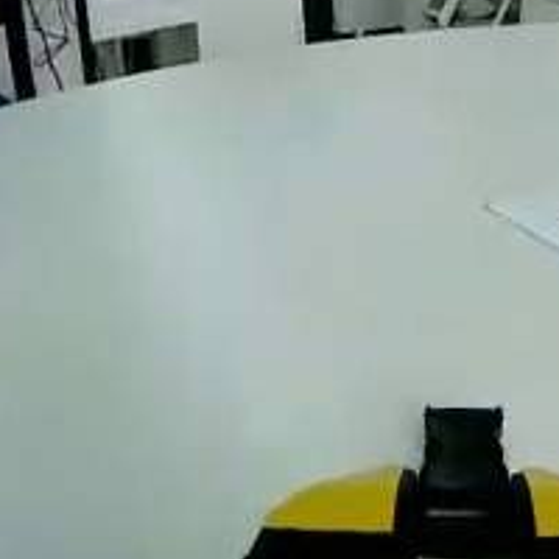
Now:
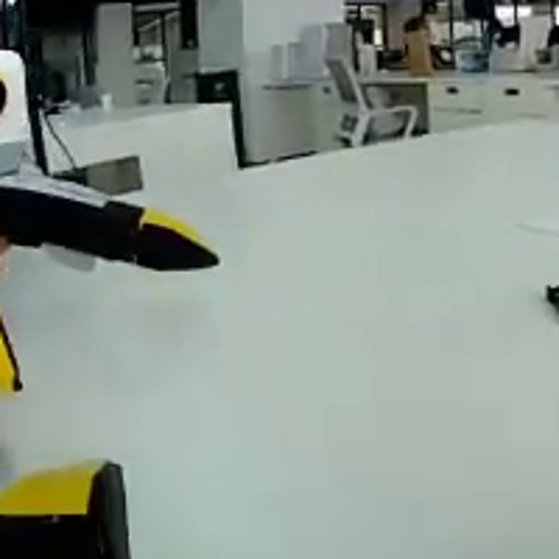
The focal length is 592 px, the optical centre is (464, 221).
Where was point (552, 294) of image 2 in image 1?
[424, 420]
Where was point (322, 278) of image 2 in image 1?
[146, 269]
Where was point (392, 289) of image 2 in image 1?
[206, 319]
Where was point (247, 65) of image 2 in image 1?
out of view
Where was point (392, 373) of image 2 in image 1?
[87, 524]
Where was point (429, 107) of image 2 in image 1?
out of view
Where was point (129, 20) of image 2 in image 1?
out of view
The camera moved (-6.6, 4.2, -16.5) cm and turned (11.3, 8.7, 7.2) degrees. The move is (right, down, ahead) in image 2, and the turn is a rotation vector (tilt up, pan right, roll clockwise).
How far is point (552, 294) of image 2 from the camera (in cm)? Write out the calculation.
Same point in image 1: (424, 420)
Lens distortion: too large to triangulate
Depth by eye ≈ 29.2 cm
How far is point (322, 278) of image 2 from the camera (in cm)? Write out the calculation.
Same point in image 1: (146, 269)
Lens distortion: too large to triangulate
Depth by eye ≈ 34.5 cm
